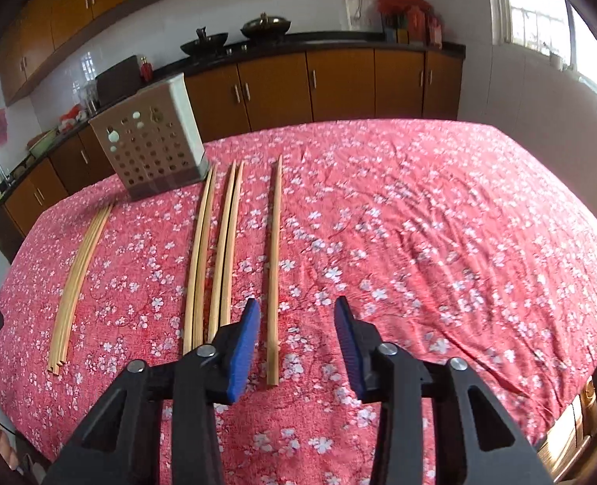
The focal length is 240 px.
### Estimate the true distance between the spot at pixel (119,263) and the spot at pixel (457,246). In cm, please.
33.8 centimetres

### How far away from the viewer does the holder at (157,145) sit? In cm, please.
25.1 centimetres

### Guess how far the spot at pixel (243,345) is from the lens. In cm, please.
8.3 centimetres

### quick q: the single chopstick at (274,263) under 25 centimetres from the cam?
yep

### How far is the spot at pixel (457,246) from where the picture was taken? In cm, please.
18.2 centimetres

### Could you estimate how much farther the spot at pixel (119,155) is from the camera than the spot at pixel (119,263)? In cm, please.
3.2 centimetres

